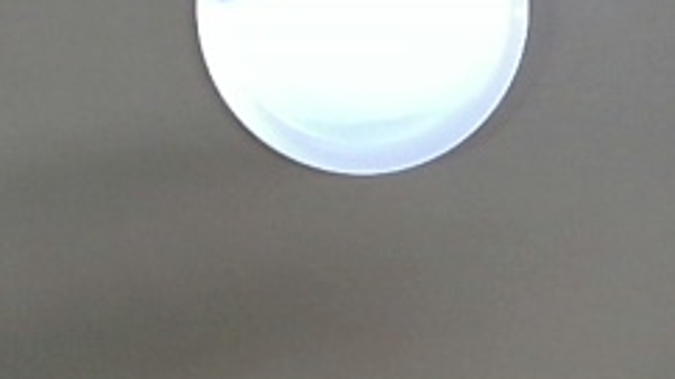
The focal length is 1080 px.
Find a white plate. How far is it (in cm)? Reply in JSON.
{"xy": [383, 48], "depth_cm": 61.6}
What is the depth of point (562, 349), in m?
0.644
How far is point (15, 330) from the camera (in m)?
0.652
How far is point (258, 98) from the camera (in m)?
0.619
